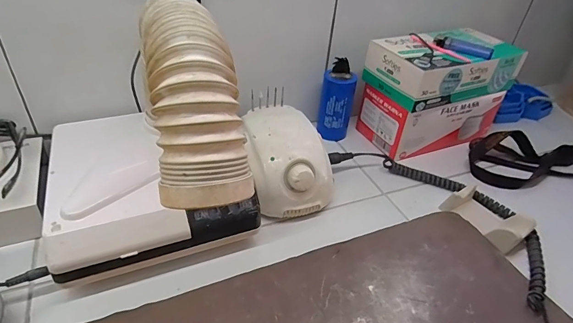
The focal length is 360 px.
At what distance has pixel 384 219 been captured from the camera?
1.465 feet

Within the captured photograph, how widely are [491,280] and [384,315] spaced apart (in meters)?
0.130

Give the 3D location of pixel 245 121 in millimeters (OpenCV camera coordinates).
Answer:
(-53, -51, 461)

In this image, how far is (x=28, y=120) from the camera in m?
0.441

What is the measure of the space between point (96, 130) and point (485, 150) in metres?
0.535

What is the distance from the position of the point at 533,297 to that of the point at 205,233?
0.325 meters

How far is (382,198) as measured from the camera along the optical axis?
1.558 feet

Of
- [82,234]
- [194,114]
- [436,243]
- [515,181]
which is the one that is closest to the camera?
[194,114]

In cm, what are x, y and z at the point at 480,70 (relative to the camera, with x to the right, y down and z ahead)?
(26.5, -12.5, 49.7)

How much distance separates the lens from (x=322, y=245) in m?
0.402

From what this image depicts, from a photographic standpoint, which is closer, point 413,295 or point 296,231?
point 413,295

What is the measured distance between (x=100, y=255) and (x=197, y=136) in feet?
0.575

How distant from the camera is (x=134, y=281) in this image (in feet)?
1.165

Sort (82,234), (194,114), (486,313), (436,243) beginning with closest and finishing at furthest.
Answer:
1. (194,114)
2. (82,234)
3. (486,313)
4. (436,243)

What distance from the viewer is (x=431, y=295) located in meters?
0.360

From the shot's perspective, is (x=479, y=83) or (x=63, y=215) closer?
(x=63, y=215)

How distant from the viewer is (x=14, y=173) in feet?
1.235

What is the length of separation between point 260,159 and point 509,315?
0.296 m

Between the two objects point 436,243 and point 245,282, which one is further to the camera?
point 436,243

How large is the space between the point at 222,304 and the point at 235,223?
0.076 metres

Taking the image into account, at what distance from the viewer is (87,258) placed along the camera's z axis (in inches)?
12.41

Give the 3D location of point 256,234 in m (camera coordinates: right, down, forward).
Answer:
(-0.033, 0.082, 0.405)

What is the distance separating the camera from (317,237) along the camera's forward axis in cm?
41.1
